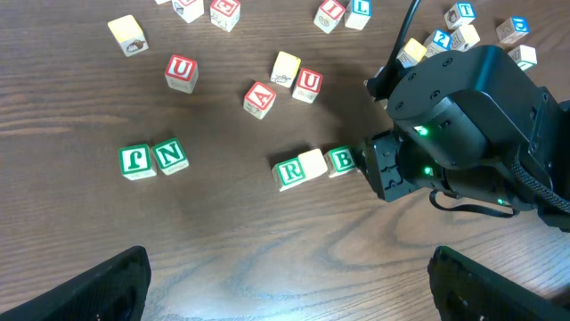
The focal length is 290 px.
To bring the green-lettered block located at x=169, y=154 to the pale block located at x=288, y=62, should the robot move it toward the left or the right side of the image? Right
Which way does the green-lettered block located at x=169, y=154 have to go in the picture to reach the pale block located at x=288, y=62? Up or down? Up
Advancing 320mm: do the gripper fingertips pass the green-lettered block located at x=169, y=154? (Y/N) Y
